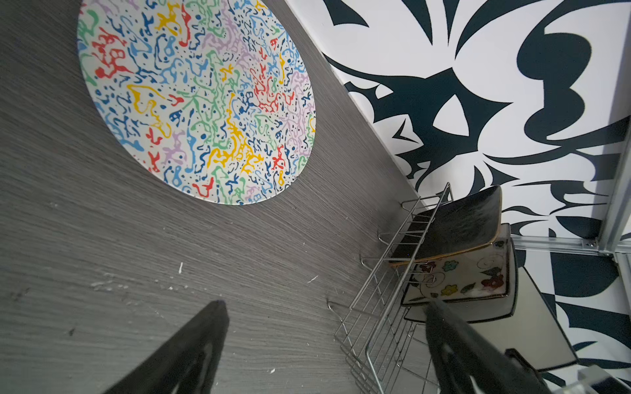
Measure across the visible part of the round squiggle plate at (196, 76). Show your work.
Physical span ~ 24.9 cm
Opposite edges: (94, 102), (314, 102)
Span in the image = 314 - 94 = 220 px
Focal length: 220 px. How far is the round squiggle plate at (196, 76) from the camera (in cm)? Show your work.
Distance from the camera = focal length * physical span / span in the image = 220 * 24.9 / 220 = 24.9 cm
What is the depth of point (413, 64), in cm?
40.3
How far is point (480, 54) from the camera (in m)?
0.359
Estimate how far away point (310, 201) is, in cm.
35.3
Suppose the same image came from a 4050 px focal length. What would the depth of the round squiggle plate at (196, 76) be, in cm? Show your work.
Distance from the camera = focal length * physical span / span in the image = 4050 * 24.9 / 220 = 458.4 cm
